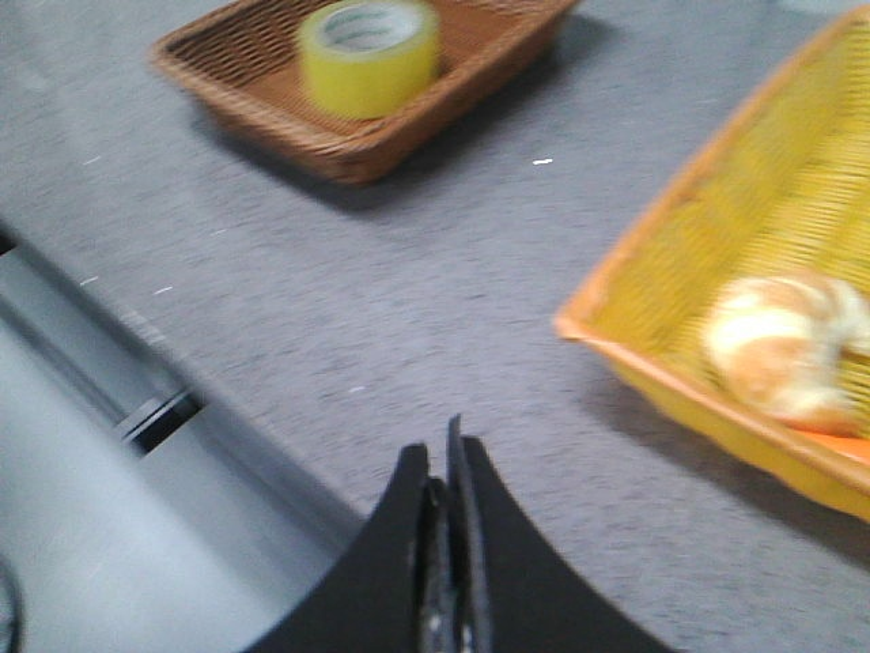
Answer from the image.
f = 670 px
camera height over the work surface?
Approximately 12 inches
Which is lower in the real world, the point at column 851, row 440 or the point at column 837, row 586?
The point at column 837, row 586
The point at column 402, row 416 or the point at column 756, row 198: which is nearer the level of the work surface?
The point at column 402, row 416
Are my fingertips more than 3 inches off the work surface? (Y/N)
Y
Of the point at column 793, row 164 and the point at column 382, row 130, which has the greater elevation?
The point at column 382, row 130
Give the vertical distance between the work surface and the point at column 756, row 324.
Approximately 2 inches
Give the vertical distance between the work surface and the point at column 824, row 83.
Approximately 2 inches
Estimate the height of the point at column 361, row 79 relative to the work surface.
Approximately 2 inches
